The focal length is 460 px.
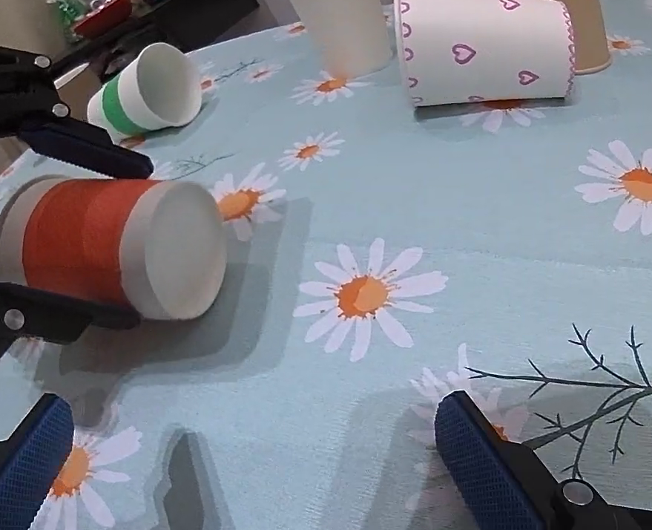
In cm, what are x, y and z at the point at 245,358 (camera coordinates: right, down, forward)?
(-2.9, 3.4, 16.2)

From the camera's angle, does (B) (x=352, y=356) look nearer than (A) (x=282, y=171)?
Yes

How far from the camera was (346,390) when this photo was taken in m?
0.14

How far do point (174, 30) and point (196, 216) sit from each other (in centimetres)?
83.8

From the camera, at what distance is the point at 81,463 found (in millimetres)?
145

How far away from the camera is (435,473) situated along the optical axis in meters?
0.11

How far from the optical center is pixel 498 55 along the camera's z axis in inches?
7.57

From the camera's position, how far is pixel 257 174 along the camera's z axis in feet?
0.83

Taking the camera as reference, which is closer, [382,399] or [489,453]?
[489,453]

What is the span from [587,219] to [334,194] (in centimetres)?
11.5

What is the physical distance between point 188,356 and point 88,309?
0.147 feet

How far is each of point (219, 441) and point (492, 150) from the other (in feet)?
0.56

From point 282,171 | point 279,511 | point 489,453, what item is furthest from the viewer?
point 282,171

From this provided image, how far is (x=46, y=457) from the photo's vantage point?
0.273ft

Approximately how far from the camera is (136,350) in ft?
0.59

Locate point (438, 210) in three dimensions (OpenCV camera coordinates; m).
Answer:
(0.047, -0.022, 0.185)

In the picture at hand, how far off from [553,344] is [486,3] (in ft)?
0.53

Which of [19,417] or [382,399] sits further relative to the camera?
[19,417]

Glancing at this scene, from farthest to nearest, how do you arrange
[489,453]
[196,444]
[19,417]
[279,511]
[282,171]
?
[282,171] → [19,417] → [196,444] → [279,511] → [489,453]

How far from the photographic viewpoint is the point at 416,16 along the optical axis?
0.19m

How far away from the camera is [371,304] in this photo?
0.16 m

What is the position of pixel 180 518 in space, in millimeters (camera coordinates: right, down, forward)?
(-42, 79, 121)

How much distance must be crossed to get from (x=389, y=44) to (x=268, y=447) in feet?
0.94
